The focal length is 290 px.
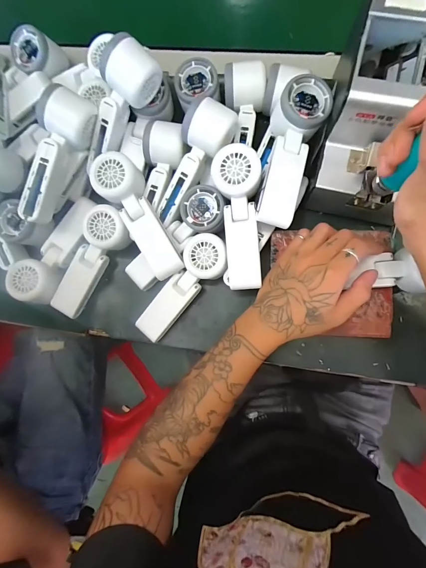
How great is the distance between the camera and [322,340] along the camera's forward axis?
0.392 m

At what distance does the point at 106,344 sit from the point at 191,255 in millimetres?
396

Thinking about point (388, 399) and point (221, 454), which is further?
point (388, 399)

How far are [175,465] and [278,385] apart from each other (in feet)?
0.843

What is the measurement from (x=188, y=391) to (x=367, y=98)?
1.144ft

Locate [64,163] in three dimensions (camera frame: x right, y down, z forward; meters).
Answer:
(-0.198, -0.160, 0.380)

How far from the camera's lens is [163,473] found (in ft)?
1.058

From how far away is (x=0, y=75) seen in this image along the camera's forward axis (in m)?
0.412

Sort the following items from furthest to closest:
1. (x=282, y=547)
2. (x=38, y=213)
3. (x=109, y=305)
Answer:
(x=109, y=305) → (x=38, y=213) → (x=282, y=547)

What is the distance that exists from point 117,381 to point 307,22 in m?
1.303

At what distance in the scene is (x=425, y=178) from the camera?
0.191 metres

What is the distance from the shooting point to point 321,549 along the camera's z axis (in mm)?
248

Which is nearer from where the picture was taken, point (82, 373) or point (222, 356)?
point (222, 356)

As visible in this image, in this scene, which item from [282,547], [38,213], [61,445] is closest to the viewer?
[282,547]

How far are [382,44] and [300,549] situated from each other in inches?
19.18

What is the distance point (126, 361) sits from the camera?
1086 mm

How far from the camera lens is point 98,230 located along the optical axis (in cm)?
37.3

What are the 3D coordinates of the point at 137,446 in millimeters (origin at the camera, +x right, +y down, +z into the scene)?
(-89, 191, 336)

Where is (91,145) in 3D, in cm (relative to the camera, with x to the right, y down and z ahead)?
(-16.2, -18.4, 37.9)

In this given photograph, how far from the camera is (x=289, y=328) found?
12.19 inches

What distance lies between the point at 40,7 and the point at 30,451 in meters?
0.896

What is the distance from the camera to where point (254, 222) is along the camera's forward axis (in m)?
0.339

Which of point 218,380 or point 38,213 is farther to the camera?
point 38,213
